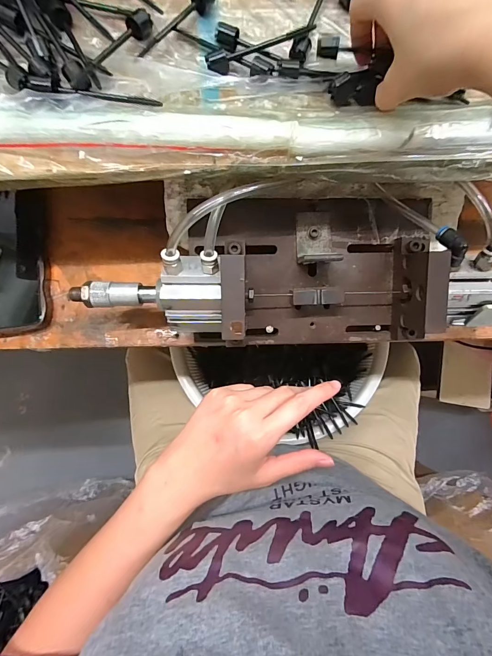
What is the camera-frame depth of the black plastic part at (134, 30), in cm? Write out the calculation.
Edge pixels: (92, 60), (152, 20)
True span across the line of sight ~ 5.4 cm
Apparent span = sqrt((152 - 92)**2 + (60 - 20)**2) = 72 px
Focal length ~ 340 px
Distance = focal length * true span / apparent span = 340 * 5.4 / 72 = 25.5 cm
